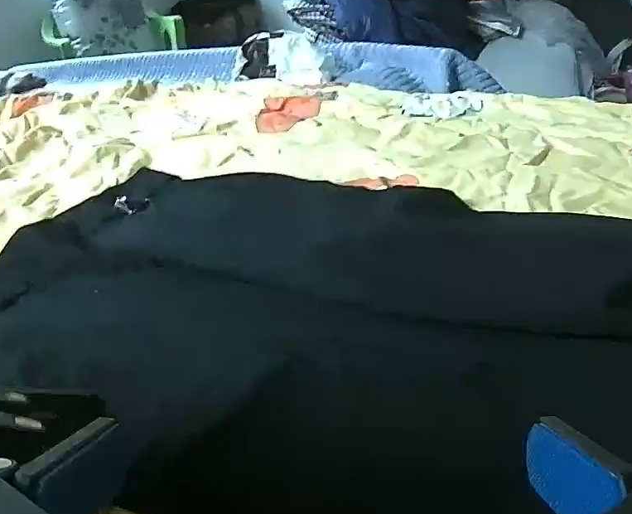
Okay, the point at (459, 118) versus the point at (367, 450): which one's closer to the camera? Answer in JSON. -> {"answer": "point at (367, 450)"}
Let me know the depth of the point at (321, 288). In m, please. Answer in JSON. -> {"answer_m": 0.351}
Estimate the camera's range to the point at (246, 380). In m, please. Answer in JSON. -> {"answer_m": 0.282}
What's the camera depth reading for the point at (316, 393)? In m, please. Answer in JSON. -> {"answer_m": 0.270}
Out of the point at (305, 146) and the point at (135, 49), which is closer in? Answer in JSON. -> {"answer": "point at (305, 146)"}
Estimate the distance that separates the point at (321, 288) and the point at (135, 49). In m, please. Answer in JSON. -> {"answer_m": 2.281}
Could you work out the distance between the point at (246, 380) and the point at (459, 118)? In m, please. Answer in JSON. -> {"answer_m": 0.502}
